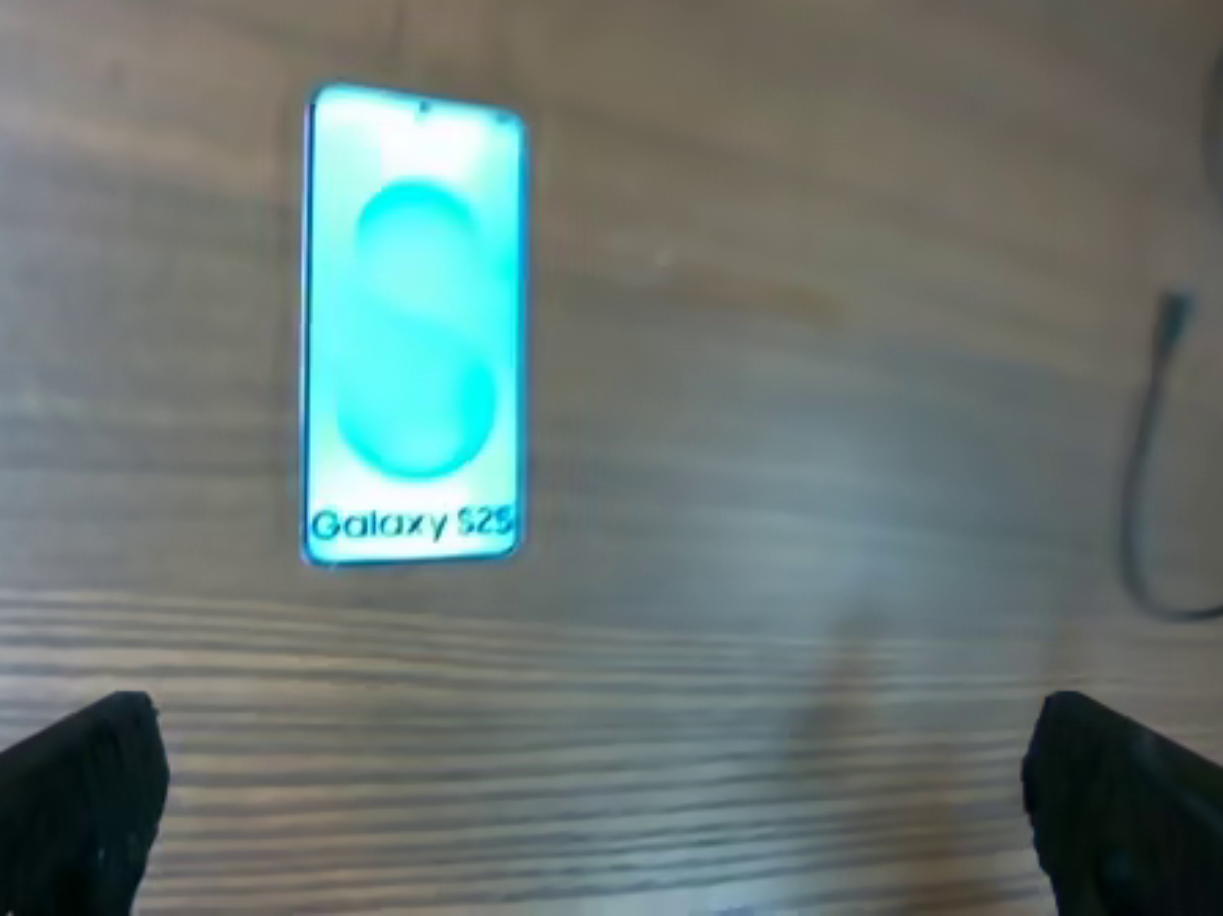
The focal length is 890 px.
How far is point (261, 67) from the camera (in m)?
0.26
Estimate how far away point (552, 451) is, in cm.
30.5
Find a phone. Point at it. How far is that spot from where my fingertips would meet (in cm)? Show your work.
Where the fingertips would meet: pixel (593, 739), depth ≈ 9.5 cm
Phone: pixel (415, 171), depth ≈ 27.9 cm
Forward = object depth - fingertip depth = 27.9 - 9.5 = 18.4 cm
Right of the fingertips ≈ -5.8 cm
Down from the fingertips ≈ -11.3 cm
Distance = √(forward² + right² + down²) = √(18.4² + (-5.8)² + (-11.3)²) = 22.4 cm
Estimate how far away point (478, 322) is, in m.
0.29
